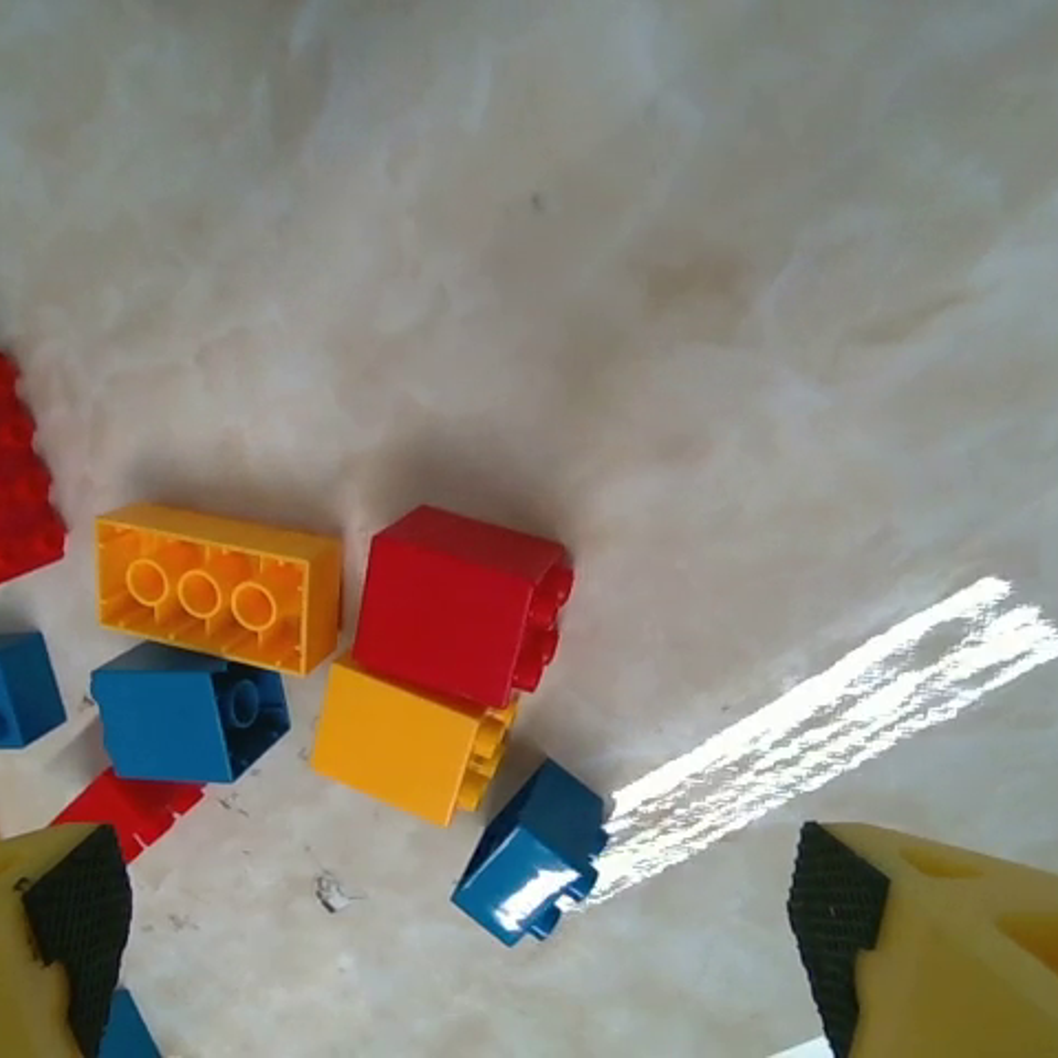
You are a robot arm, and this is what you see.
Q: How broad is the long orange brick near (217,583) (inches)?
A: around 1.4 inches
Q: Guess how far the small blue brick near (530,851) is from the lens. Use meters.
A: around 0.202 meters
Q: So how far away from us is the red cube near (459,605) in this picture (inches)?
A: around 7.5 inches
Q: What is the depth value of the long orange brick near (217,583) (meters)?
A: around 0.220 meters
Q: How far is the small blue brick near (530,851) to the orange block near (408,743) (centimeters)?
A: around 3.8 centimeters
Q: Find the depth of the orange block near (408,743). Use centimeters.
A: around 20.4 centimeters
